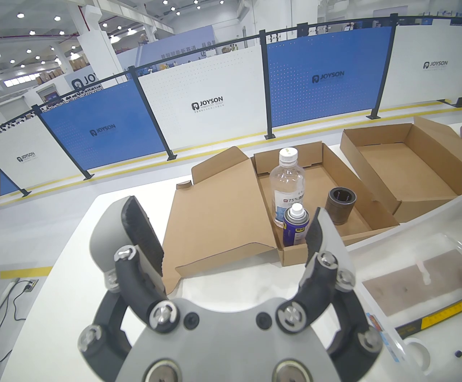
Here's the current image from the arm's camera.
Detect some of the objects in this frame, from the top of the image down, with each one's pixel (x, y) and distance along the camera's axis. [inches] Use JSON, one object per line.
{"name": "open cardboard box", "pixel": [324, 171], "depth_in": 19.8}
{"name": "clear plastic bottle", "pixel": [287, 180], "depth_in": 12.1}
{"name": "dark metal cylinder", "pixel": [340, 201], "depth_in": 13.1}
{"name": "blue spray can", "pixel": [296, 218], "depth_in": 11.6}
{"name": "open cardboard box", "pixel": [218, 218], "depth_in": 16.2}

